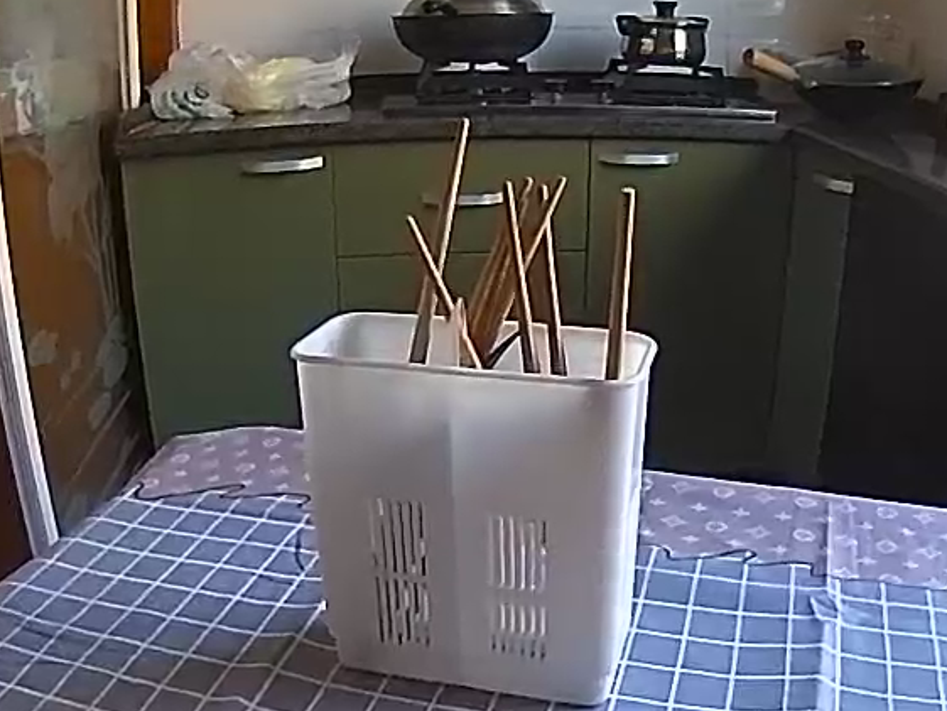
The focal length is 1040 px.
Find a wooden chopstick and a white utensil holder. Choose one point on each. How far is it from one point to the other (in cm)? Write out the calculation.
Wooden chopstick: at (421, 335), depth ≈ 45.1 cm
White utensil holder: at (478, 502), depth ≈ 42.0 cm
Gap across the image ≈ 7.9 cm
Depth gap = 45.1 − 42.0 = 3.1 cm
Straight-line distance = √(gap across the image² + depth gap²) = √(7.9² + 3.1²) = 8.5 cm
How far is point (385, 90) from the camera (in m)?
2.02
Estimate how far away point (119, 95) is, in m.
1.78
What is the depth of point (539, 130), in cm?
179.4
